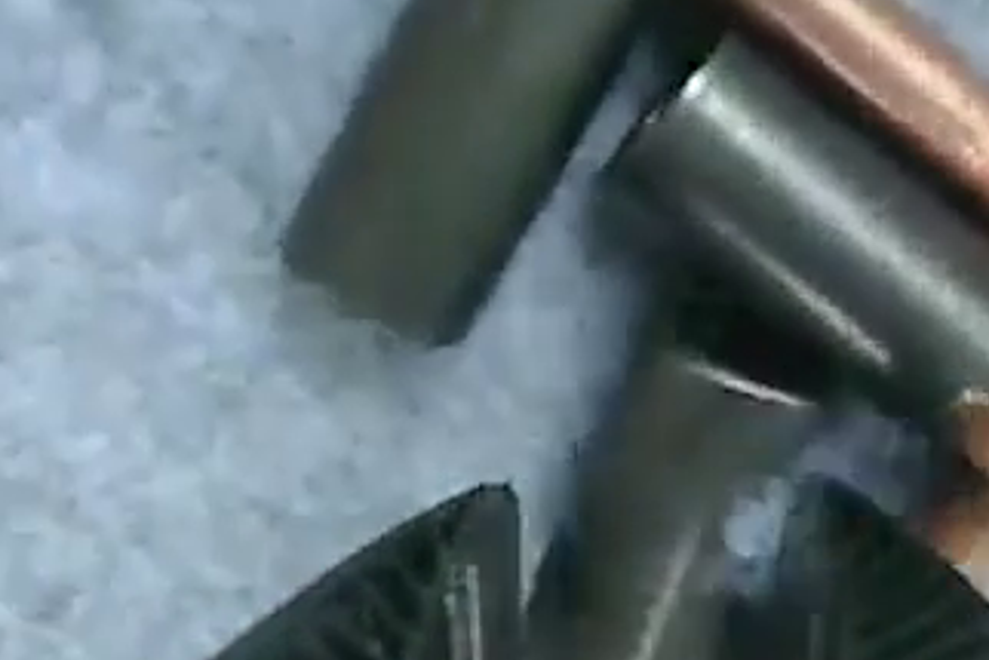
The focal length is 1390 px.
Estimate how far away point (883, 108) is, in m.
0.112
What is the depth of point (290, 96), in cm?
11.9
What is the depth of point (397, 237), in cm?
11.3
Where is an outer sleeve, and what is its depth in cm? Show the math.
Location: (456, 118)
Edges: (367, 78), (556, 180)
Size in pixels = √((556 - 367)² + (180 - 78)²) = 215 px
True size ≈ 1.7 cm
Distance = focal length · true size / size in pixels = 1390 · 1.7 / 215 = 11.0 cm
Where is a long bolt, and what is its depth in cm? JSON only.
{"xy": [876, 41], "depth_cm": 11.1}
